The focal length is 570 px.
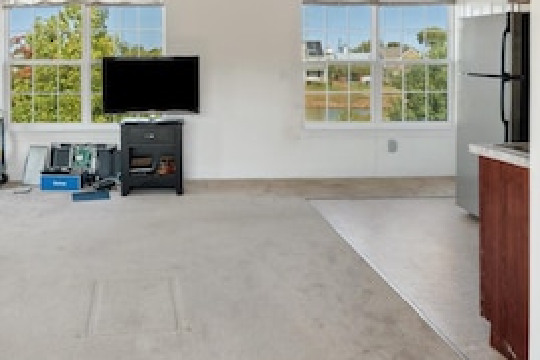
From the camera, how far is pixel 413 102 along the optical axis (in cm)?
682

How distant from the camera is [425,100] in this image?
6840mm

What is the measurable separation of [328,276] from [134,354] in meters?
1.46

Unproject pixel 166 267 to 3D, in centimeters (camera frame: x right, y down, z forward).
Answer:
(-68, 54, 374)

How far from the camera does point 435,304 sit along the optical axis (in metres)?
3.40

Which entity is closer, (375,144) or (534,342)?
(534,342)

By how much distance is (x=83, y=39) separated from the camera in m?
5.91

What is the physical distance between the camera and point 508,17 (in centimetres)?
451

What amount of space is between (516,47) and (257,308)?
287cm

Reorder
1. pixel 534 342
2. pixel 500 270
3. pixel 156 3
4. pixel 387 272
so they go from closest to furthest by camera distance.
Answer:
pixel 534 342
pixel 500 270
pixel 387 272
pixel 156 3

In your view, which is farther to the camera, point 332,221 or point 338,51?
point 338,51

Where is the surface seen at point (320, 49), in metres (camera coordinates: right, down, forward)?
(0.55, -1.51, 6.48)

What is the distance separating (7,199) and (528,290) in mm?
4460

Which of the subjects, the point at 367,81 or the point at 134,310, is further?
the point at 367,81

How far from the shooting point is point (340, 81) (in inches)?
260

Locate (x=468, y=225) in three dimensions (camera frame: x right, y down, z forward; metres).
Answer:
(1.57, 0.32, 5.02)

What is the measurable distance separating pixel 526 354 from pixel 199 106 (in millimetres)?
4162

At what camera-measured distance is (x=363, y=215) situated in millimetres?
5205

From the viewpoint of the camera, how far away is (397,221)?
5.04m

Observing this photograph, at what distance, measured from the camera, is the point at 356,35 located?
21.5 feet

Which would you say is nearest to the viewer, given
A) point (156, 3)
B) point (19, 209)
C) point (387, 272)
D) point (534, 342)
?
point (534, 342)

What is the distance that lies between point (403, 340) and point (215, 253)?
1.51 meters

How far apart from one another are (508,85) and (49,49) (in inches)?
176
